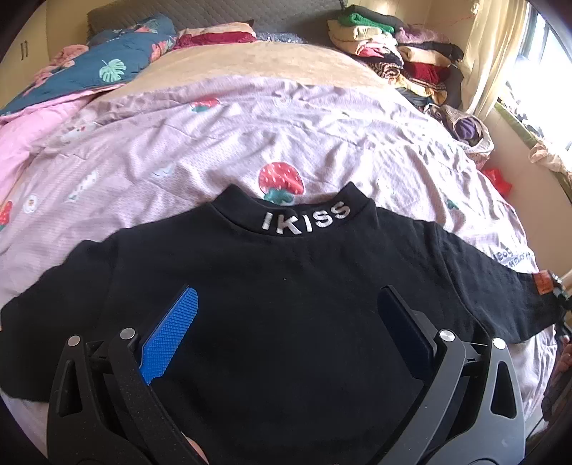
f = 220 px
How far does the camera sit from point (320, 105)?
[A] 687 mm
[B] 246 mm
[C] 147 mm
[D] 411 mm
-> D
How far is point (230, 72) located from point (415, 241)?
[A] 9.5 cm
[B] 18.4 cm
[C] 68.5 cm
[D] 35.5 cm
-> C
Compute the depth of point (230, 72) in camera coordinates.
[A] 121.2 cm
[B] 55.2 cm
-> B
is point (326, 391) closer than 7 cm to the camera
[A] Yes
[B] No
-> B
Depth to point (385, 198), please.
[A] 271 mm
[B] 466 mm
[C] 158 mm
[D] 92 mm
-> A
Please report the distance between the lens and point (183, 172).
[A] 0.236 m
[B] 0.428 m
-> A
